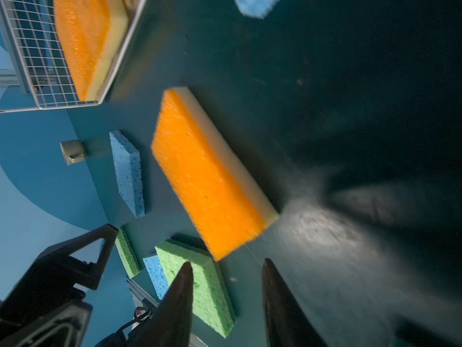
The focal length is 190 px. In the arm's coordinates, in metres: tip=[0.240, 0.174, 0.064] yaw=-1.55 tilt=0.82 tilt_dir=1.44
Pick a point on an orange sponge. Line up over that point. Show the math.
Orange sponge: pixel (228, 206)
Where the gripper would land: (261, 234)
Error right in the picture ≈ -0.024 m
Error up in the picture ≈ 0.008 m
Picture right, in the arm's axes = (cos(yaw), sin(yaw)) = (cos(-1.55), sin(-1.55)) = (0.021, -1.000)
Picture up, in the arm's axes = (-sin(yaw), cos(yaw)) = (1.000, 0.021)
Move = error right · picture right + error up · picture up = -0.024 · (0.021, -1.000) + 0.008 · (1.000, 0.021) = (0.007, 0.024) m
Target = tip + move = (0.240, 0.174) + (0.007, 0.024) = (0.247, 0.198) m
Distance to move = √(0.007² + 0.024²) = 0.025 m
Lined up before moving (within 0.02 m)? 0.025 ≥ 0.02, so no
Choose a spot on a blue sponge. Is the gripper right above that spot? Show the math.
Blue sponge: pixel (126, 156)
Where the gripper would land: (261, 234)
Error right in the picture ≈ -0.233 m
Error up in the picture ≈ -0.014 m (measured in the arm's xy plane; from this camera angle, the point appears above the landing spot)
Picture right, in the arm's axes = (cos(yaw), sin(yaw)) = (cos(-1.55), sin(-1.55)) = (0.021, -1.000)
Picture up, in the arm's axes = (-sin(yaw), cos(yaw)) = (1.000, 0.021)
Move = error right · picture right + error up · picture up = -0.233 · (0.021, -1.000) + (-0.014) · (1.000, 0.021) = (-0.019, 0.233) m
Target = tip + move = (0.240, 0.174) + (-0.019, 0.233) = (0.221, 0.407) m
Distance to move = √((-0.019)² + 0.233²) = 0.234 m
Lined up (within 0.02 m)? 0.234 ≥ 0.02, so no
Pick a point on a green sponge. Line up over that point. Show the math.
Green sponge: pixel (213, 308)
Where the gripper would land: (261, 234)
Error right in the picture ≈ -0.049 m
Error up in the picture ≈ -0.116 m
Picture right, in the arm's axes = (cos(yaw), sin(yaw)) = (cos(-1.55), sin(-1.55)) = (0.021, -1.000)
Picture up, in the arm's axes = (-sin(yaw), cos(yaw)) = (1.000, 0.021)
Move = error right · picture right + error up · picture up = -0.049 · (0.021, -1.000) + (-0.116) · (1.000, 0.021) = (-0.117, 0.047) m
Target = tip + move = (0.240, 0.174) + (-0.117, 0.047) = (0.123, 0.221) m
Distance to move = √((-0.117)² + 0.047²) = 0.126 m
Lined up before moving (within 0.02 m)? 0.126 ≥ 0.02, so no
